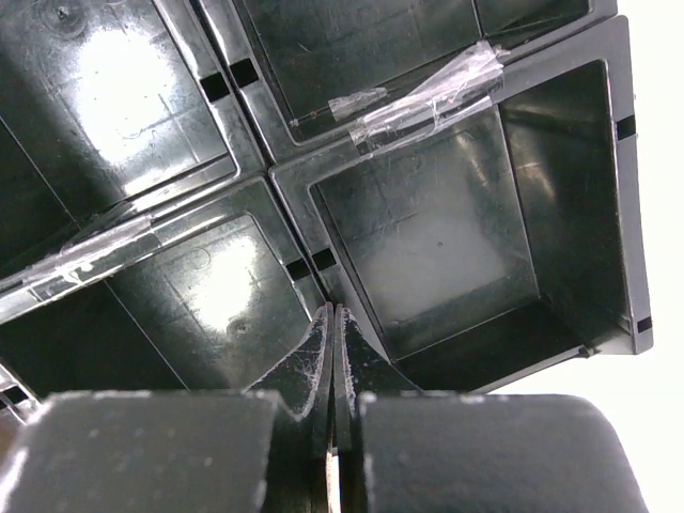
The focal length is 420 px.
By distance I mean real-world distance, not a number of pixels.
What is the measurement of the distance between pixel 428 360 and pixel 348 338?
0.530ft

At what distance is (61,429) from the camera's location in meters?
0.032

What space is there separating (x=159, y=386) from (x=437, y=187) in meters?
0.192

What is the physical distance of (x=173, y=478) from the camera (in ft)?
0.098

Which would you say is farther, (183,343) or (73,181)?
(183,343)

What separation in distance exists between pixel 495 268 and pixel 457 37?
12.8cm

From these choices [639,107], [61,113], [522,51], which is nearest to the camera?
[522,51]

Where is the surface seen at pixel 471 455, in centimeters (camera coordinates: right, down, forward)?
(1.0, 1.5, 3.1)

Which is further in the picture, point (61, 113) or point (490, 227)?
point (490, 227)

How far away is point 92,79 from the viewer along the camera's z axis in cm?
18.7

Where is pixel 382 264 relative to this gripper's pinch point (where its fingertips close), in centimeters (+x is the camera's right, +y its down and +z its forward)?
(2.6, -1.7, 9.0)

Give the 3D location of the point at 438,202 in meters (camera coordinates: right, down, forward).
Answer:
(0.054, -0.030, 0.229)

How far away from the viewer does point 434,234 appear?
0.773ft

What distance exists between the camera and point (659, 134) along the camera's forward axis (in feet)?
0.755

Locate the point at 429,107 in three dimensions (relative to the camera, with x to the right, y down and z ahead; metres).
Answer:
(0.030, -0.050, 0.139)

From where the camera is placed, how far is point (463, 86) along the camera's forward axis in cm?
13.6

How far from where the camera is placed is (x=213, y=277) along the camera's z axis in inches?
9.01

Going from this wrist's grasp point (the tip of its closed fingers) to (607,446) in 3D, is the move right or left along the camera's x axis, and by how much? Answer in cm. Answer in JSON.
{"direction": "right", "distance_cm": 2.2}

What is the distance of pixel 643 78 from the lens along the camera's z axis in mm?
218

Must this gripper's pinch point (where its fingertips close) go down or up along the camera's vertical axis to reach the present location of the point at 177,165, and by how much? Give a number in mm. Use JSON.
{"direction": "up", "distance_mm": 66}

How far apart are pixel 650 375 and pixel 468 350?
0.514ft

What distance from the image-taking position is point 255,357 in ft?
0.823

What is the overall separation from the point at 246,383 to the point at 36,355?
114 millimetres

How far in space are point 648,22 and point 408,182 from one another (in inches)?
5.58

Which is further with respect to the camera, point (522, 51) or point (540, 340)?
point (540, 340)

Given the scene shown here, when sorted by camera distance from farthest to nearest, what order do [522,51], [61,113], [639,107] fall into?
[639,107] → [61,113] → [522,51]

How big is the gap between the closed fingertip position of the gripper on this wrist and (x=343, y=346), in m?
0.045
